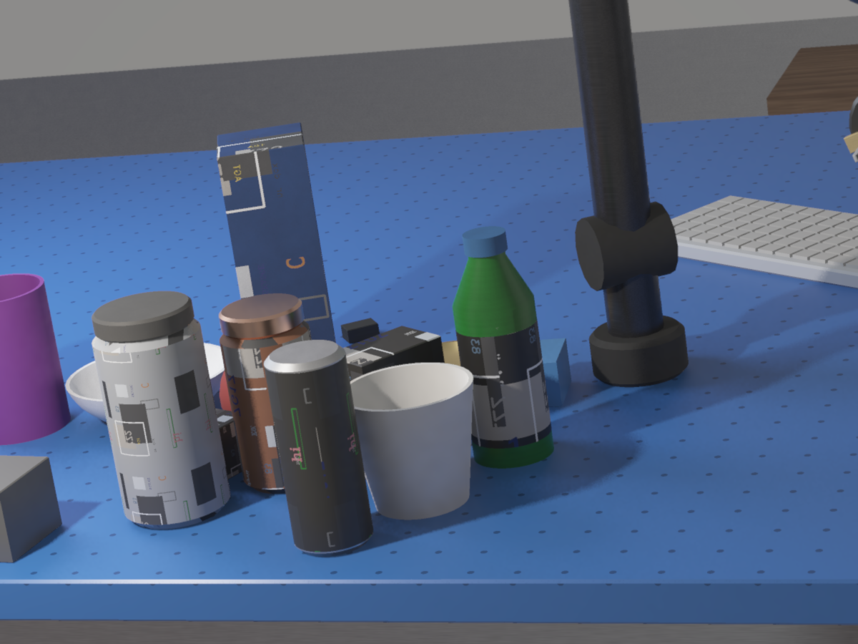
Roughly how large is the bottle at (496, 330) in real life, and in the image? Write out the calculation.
Real size ≈ 16.9 cm
Edges: (482, 227), (516, 467)
Size in pixels = sqrt((516 - 482)^2 + (467 - 227)^2) = 242 px
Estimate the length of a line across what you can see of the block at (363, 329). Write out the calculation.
Real size ≈ 3.0 cm
Edges: (342, 334), (378, 326)
Size in pixels = sqrt((378 - 342)^2 + (334 - 326)^2) = 37 px
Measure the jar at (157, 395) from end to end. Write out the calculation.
Real size ≈ 16.2 cm
Edges: (138, 293), (182, 526)
Size in pixels = sqrt((182 - 138)^2 + (526 - 293)^2) = 237 px
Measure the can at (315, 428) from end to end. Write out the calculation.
Real size ≈ 14.1 cm
Edges: (301, 341), (337, 555)
Size in pixels = sqrt((337 - 301)^2 + (555 - 341)^2) = 217 px
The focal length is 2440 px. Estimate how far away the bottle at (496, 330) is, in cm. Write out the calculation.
Distance = focal length * real size / size in pixels = 2440 * 16.9 / 242 = 170.4 cm
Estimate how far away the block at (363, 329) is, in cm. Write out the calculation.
Distance = focal length * real size / size in pixels = 2440 * 3.0 / 37 = 197.8 cm
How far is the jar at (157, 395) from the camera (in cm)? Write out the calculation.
Distance = focal length * real size / size in pixels = 2440 * 16.2 / 237 = 166.8 cm
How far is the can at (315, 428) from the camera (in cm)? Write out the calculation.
Distance = focal length * real size / size in pixels = 2440 * 14.1 / 217 = 158.5 cm
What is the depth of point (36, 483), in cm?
167.9
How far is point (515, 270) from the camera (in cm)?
167.3
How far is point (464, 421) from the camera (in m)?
1.617
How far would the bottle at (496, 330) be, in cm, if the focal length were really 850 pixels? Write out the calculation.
Distance = focal length * real size / size in pixels = 850 * 16.9 / 242 = 59.4 cm
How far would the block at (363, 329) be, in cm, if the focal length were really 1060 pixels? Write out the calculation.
Distance = focal length * real size / size in pixels = 1060 * 3.0 / 37 = 85.9 cm
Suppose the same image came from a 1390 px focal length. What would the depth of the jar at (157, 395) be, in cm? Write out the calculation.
Distance = focal length * real size / size in pixels = 1390 * 16.2 / 237 = 95.0 cm
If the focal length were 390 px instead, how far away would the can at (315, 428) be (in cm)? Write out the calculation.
Distance = focal length * real size / size in pixels = 390 * 14.1 / 217 = 25.3 cm
